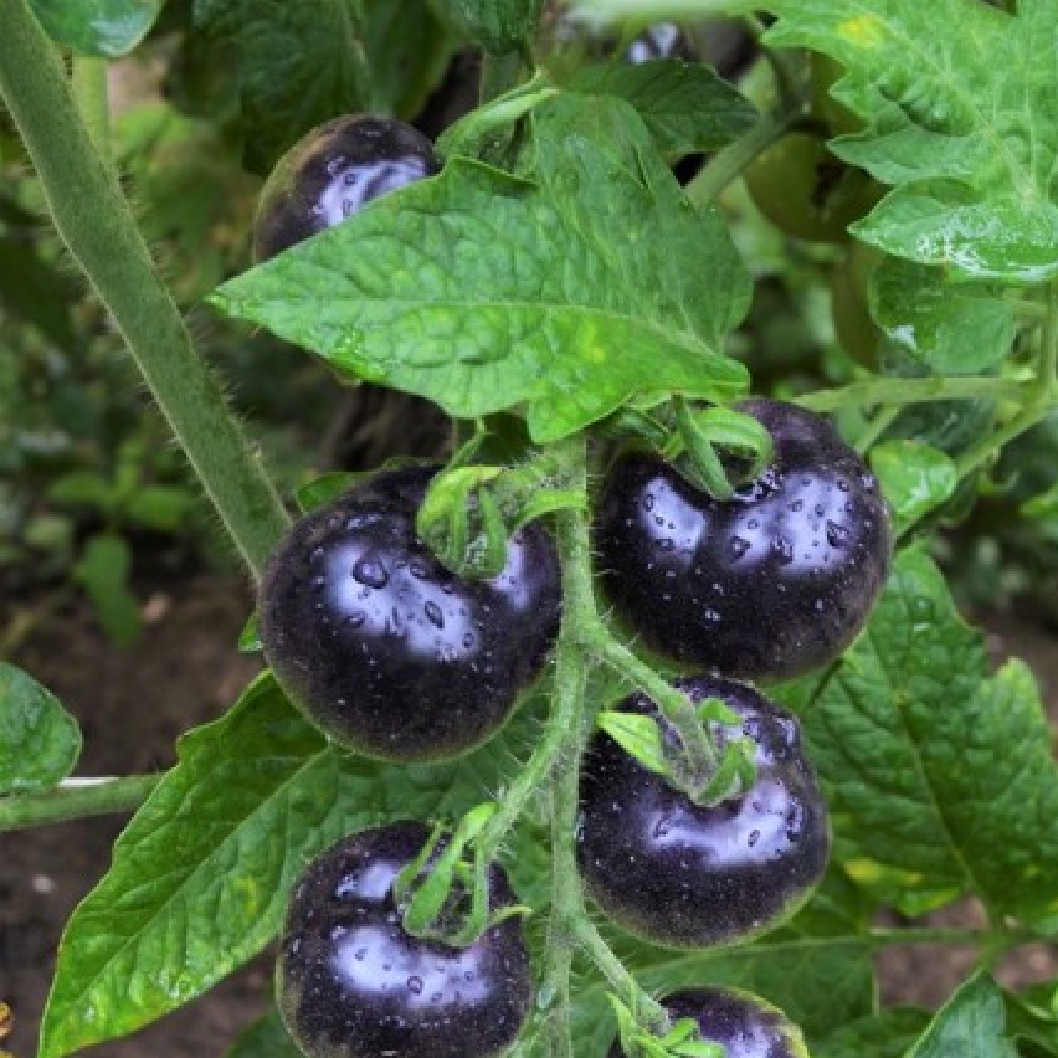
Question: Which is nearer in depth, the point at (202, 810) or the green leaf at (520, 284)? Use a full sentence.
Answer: Between the point at (202, 810) and the green leaf at (520, 284), the lens is nearest to the green leaf at (520, 284).

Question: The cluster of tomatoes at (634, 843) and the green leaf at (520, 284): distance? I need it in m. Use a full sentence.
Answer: The distance separating the cluster of tomatoes at (634, 843) and the green leaf at (520, 284) is roughly 0.085 m.

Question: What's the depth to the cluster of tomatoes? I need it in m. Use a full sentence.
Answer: As far as I can tell, the cluster of tomatoes is 0.441 m from the camera.

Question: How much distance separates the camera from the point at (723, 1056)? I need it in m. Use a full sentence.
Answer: The range from the camera to the point at (723, 1056) is 0.456 m.

